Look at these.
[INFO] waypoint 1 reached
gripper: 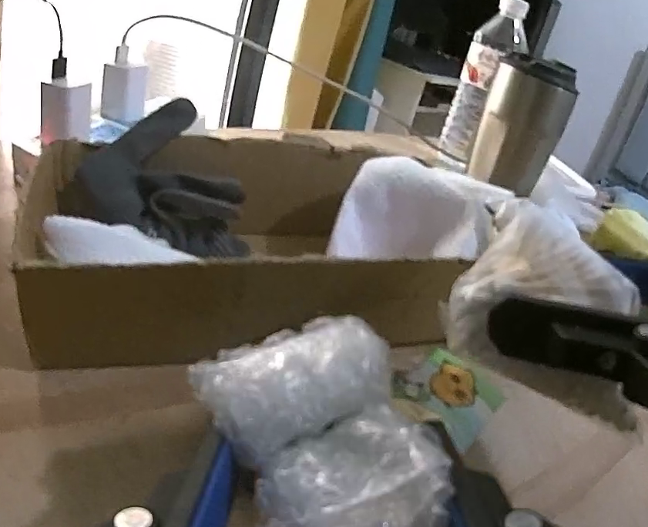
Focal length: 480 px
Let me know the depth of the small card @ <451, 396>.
208mm
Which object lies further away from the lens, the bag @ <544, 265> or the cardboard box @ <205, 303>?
The cardboard box
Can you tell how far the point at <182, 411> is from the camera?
198mm
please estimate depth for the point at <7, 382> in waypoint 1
181mm
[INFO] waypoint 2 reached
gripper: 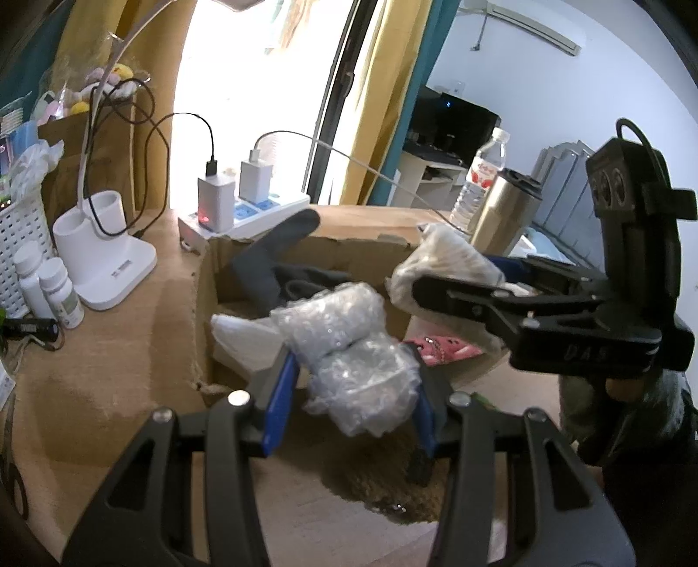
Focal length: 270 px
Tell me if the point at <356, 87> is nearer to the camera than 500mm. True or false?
False
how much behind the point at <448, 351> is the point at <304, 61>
869mm
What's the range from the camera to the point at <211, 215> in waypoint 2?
253mm
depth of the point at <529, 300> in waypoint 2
98mm
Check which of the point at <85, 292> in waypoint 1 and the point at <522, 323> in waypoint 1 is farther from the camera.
The point at <85, 292> in waypoint 1
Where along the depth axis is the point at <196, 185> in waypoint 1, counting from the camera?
266mm
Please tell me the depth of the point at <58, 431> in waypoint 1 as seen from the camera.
170mm
